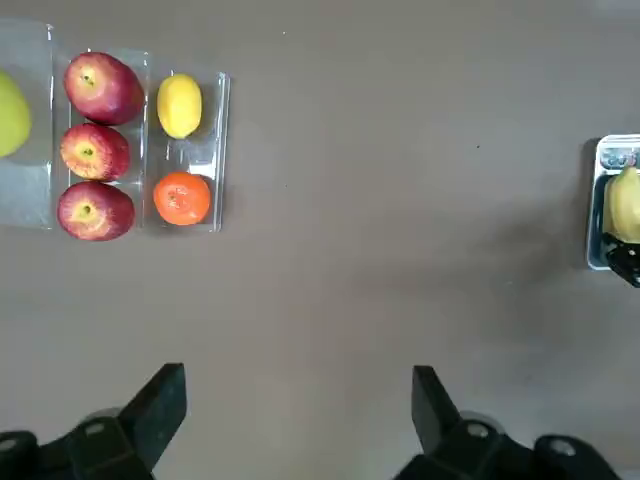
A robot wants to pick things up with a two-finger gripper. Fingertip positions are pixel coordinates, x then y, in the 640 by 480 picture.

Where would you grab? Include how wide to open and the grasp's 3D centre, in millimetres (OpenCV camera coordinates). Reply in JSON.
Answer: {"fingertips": [[180, 166], [188, 229]], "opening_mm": 90, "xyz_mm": [-195, -67, 550]}

